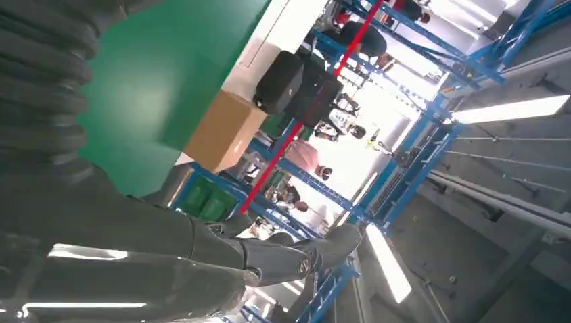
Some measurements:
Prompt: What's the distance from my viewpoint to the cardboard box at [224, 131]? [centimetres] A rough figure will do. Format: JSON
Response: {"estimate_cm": 80}

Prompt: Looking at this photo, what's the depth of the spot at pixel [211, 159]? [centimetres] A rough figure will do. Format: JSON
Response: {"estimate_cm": 82}

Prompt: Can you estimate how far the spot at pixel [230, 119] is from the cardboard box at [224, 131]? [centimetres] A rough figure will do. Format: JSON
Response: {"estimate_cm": 4}

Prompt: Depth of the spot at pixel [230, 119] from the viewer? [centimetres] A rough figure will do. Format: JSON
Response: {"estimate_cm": 80}

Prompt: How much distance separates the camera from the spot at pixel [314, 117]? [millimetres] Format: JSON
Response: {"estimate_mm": 2407}

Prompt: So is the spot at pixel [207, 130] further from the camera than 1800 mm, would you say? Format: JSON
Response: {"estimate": false}

